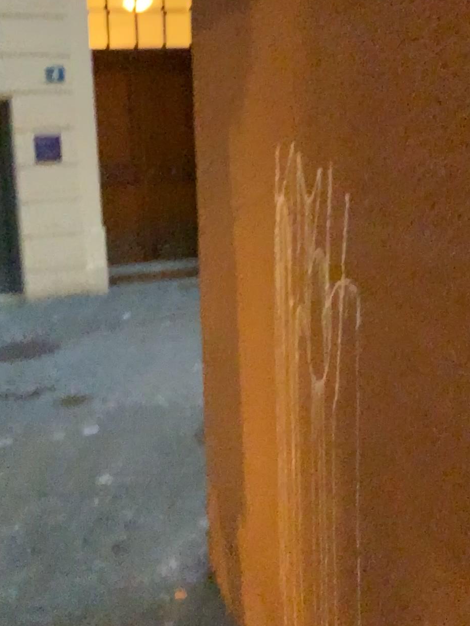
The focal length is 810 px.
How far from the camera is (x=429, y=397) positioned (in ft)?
4.59

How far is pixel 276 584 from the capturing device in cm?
235

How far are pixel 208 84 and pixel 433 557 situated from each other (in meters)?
1.60

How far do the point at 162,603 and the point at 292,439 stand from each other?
1273mm

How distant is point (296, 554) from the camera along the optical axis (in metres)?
2.15

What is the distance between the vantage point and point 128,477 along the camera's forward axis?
163 inches

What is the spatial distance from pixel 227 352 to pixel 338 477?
85 cm

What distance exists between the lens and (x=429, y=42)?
1.29 m

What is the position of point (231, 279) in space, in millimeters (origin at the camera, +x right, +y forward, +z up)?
(-12, 2486, 103)

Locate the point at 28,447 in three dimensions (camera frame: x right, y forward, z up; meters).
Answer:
(-1.17, 4.62, -0.77)

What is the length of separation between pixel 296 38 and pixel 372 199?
51 cm

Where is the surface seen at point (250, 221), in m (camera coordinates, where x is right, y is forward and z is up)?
(0.04, 2.27, 0.25)

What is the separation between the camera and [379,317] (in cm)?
155

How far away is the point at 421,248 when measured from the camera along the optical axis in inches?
54.2

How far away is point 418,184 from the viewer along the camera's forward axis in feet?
4.49

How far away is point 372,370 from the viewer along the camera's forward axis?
5.26ft
